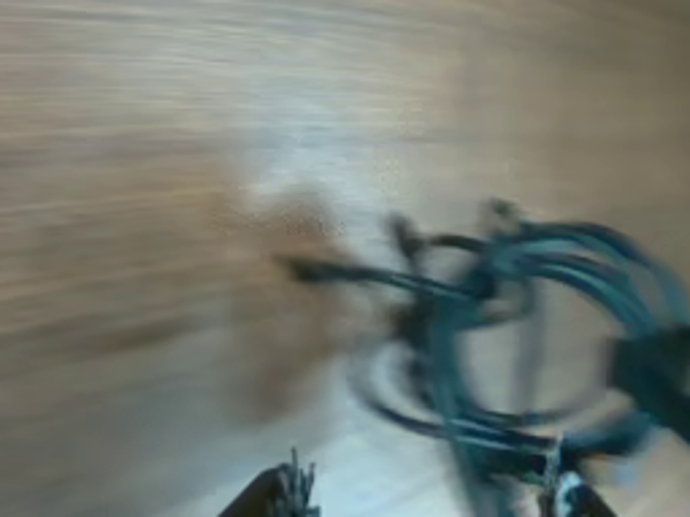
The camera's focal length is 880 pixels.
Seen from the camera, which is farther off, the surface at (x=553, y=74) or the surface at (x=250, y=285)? The surface at (x=553, y=74)
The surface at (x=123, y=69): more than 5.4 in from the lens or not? Yes
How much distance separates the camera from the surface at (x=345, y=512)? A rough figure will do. About 16 in
